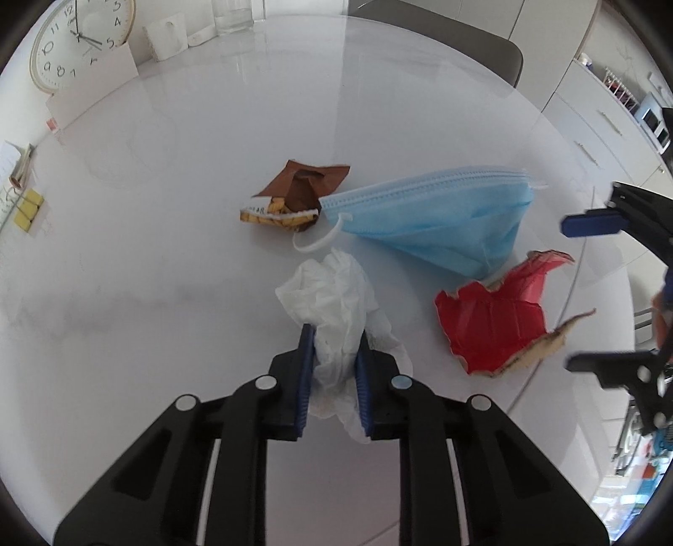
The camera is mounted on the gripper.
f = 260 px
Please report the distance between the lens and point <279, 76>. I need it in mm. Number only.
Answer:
233
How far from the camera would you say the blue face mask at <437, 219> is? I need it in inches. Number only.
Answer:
4.3
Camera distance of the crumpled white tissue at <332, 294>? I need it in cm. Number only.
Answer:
10.7
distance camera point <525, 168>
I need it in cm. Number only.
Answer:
20.3
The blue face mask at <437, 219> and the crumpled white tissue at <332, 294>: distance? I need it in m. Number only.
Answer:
0.058
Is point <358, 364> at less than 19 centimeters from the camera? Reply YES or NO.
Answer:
YES
